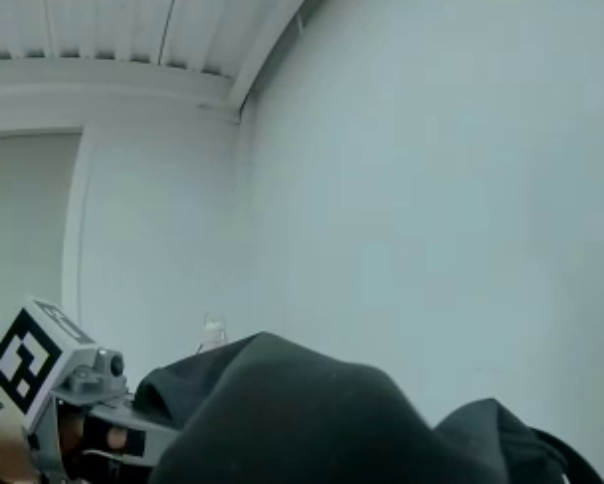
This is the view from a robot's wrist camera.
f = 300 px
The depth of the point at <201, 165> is 6.4 feet.
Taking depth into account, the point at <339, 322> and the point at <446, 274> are 1.3 feet apart.
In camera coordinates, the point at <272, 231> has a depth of 4.6 feet.
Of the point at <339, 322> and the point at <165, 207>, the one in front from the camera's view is the point at <339, 322>.
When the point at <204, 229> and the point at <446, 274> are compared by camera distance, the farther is the point at <204, 229>.
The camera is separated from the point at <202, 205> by 6.2 feet.
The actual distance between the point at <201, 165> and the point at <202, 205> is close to 0.8 feet.
